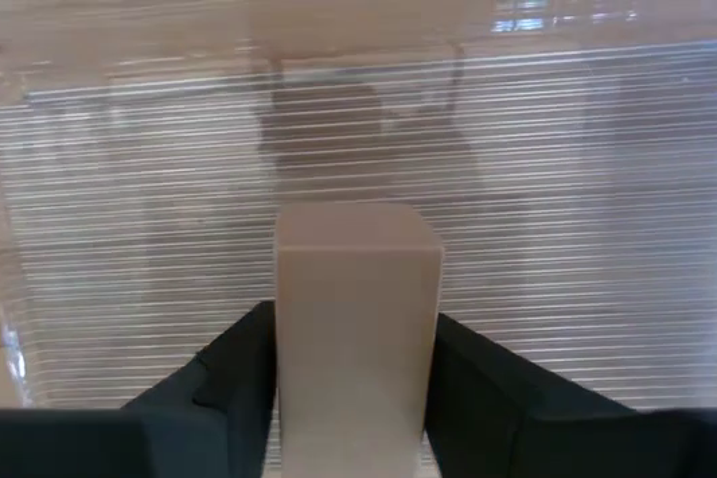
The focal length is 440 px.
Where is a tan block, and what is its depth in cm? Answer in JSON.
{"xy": [359, 249], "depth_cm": 7.5}
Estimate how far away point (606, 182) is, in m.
0.12
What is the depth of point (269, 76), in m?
0.12
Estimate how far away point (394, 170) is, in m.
0.12
